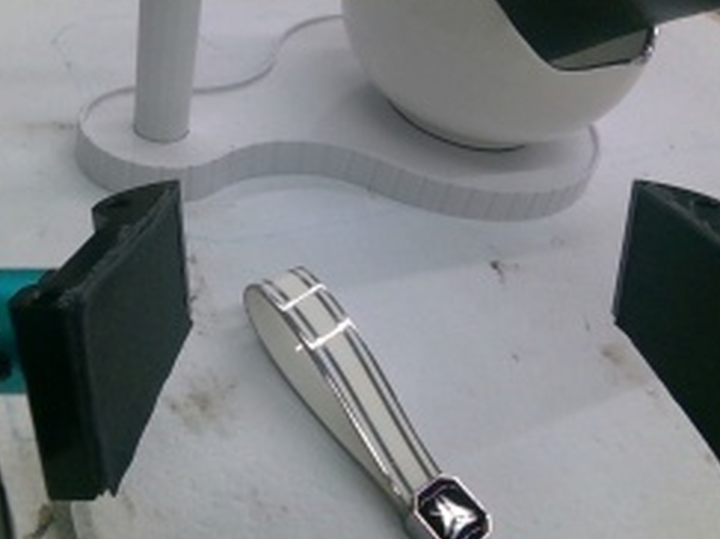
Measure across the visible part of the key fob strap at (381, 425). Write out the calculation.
Actual span ≈ 1.8 cm
Edge pixels: (348, 449), (404, 410)
Span in pixels = sqrt((404 - 348)^2 + (449 - 410)^2) = 68 px
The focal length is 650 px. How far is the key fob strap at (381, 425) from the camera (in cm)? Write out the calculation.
Depth = focal length * actual span / span in pixels = 650 * 1.8 / 68 = 17.2 cm
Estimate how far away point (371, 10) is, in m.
0.254
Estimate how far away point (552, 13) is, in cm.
22.7
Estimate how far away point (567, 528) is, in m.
0.171
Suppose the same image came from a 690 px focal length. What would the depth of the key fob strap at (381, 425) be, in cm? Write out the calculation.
Depth = focal length * actual span / span in pixels = 690 * 1.8 / 68 = 18.3 cm
